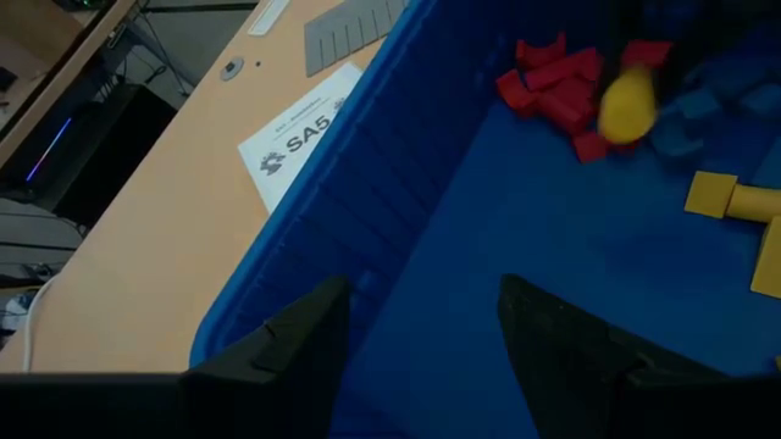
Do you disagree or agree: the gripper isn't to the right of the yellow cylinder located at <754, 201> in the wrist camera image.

agree

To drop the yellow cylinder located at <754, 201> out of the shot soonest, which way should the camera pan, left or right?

left

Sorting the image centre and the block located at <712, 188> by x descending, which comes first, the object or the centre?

the object

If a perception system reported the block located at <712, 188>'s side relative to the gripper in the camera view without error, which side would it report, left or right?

right

